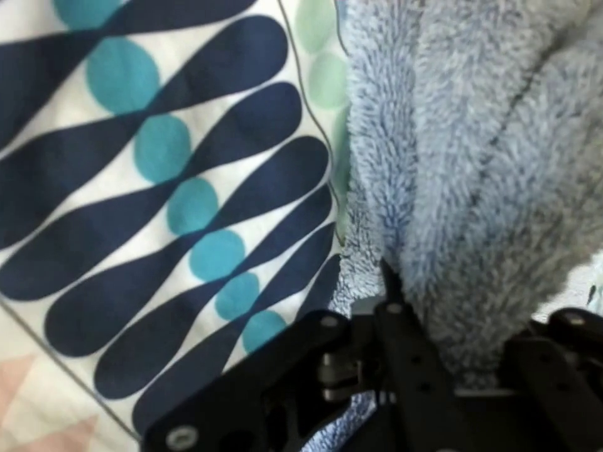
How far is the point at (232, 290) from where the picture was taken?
5.9 in.
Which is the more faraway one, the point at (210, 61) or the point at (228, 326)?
The point at (228, 326).
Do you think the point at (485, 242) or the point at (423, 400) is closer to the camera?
The point at (423, 400).
